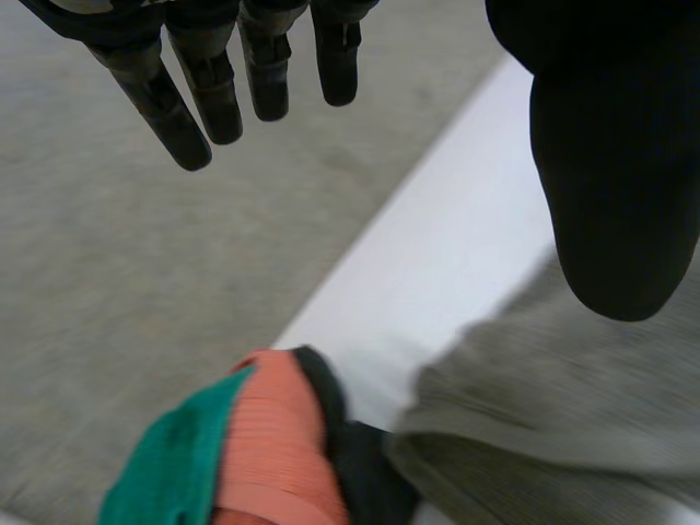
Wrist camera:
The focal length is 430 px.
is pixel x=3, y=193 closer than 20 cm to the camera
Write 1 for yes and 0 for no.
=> 0
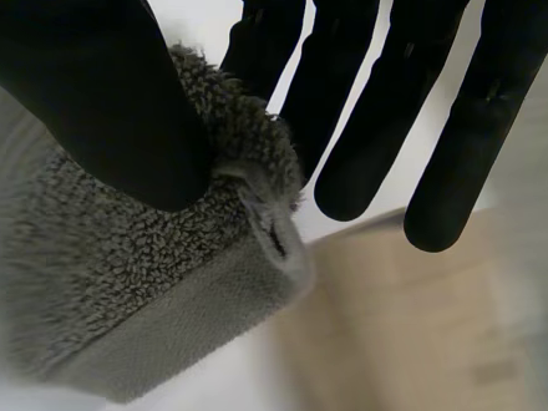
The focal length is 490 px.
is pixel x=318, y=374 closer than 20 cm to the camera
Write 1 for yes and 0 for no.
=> 0
